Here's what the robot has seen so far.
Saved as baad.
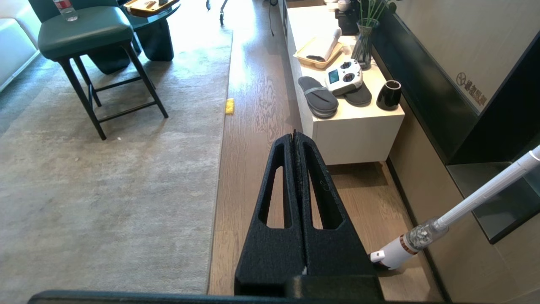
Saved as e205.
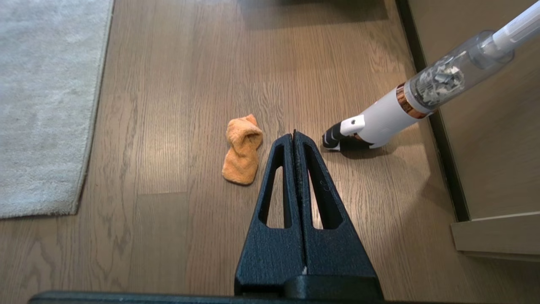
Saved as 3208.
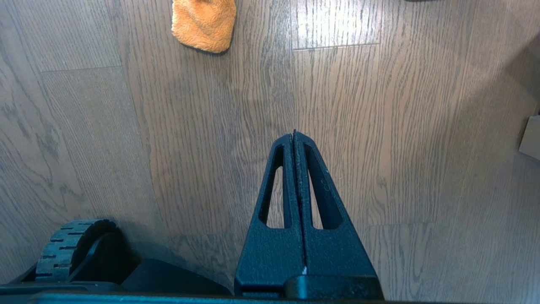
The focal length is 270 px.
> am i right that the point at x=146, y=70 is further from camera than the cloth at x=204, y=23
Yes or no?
yes
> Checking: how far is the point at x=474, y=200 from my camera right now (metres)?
0.48m
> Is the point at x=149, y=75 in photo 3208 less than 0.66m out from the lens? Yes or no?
yes
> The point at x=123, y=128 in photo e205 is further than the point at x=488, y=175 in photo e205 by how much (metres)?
0.21m
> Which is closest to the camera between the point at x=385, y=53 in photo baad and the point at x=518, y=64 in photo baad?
the point at x=518, y=64 in photo baad
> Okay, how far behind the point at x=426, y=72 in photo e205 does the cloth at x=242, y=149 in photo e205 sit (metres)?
0.19m
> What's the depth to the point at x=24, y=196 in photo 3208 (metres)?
0.49m
